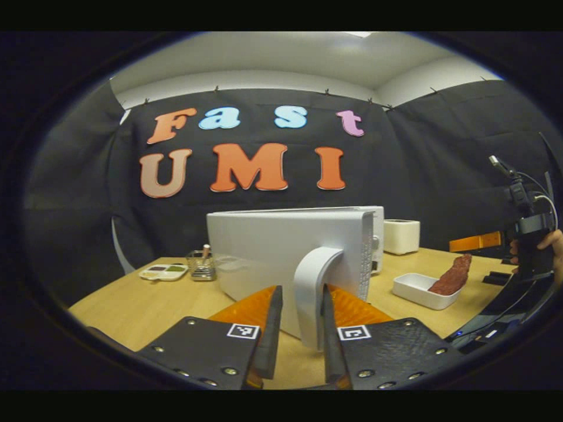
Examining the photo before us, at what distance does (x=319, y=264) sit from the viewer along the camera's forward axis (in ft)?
0.41

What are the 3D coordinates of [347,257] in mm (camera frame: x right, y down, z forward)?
(49, 39, 129)

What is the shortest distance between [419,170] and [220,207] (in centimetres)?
105.5

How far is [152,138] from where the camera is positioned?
824 mm

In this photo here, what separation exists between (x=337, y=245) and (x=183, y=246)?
0.93 meters

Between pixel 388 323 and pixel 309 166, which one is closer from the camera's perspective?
pixel 388 323

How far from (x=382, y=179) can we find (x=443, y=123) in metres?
0.74

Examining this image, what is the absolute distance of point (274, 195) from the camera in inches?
35.65

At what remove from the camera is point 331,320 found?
0.268 feet

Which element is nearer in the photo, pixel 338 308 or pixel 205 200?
pixel 338 308

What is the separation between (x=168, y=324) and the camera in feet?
0.79

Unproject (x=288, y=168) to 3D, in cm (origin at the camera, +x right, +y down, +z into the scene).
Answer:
(3.4, -24.1, 91.3)

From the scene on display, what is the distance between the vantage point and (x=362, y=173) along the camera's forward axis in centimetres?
84.5

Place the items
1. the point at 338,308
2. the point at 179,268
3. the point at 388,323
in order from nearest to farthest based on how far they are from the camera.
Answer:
the point at 388,323 < the point at 338,308 < the point at 179,268

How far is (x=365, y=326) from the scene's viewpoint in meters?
0.07

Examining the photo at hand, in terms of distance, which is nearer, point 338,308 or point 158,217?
point 338,308

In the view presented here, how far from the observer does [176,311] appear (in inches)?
11.84

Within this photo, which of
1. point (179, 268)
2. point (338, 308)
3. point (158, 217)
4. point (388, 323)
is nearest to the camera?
point (388, 323)

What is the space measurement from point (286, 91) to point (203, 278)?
1.23 m

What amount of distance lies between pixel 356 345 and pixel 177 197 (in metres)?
0.97

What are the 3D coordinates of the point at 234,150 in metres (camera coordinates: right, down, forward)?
(-0.243, -0.347, 0.884)

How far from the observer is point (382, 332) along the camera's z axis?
0.193 feet

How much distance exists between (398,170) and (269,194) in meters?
0.68
